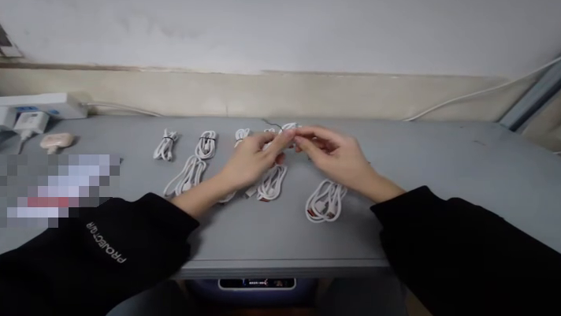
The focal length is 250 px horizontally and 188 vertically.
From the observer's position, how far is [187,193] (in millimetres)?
259

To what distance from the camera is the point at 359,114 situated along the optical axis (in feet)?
1.893

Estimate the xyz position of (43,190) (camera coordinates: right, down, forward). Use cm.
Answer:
(-31.1, 5.6, 30.6)

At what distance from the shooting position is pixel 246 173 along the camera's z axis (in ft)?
0.901

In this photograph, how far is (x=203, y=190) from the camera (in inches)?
10.31

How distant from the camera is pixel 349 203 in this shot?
344 mm

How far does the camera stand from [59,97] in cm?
42.7

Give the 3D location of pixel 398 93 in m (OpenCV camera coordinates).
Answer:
(0.250, -0.182, 0.541)

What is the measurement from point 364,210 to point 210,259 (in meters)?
0.200

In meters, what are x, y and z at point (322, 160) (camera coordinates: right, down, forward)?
(0.047, 0.003, 0.290)

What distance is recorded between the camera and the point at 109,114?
52.1 cm

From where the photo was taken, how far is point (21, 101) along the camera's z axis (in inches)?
16.26

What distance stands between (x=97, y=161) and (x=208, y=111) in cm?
25.7

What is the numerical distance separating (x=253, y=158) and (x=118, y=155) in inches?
10.19

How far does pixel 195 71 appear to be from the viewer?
46.3 cm
